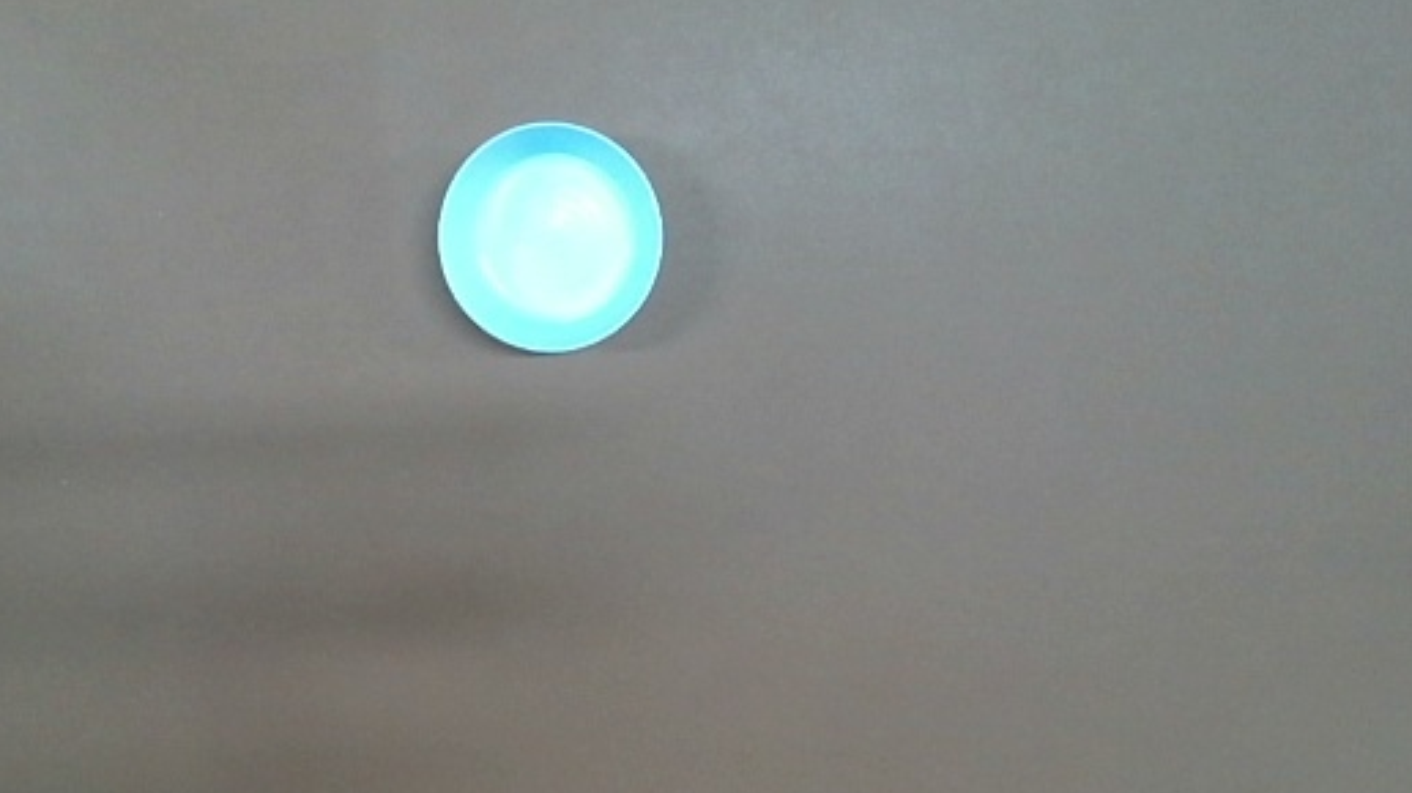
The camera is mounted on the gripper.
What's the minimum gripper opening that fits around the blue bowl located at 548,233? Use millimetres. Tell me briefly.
The real width of the blue bowl located at 548,233 is roughly 122 millimetres.

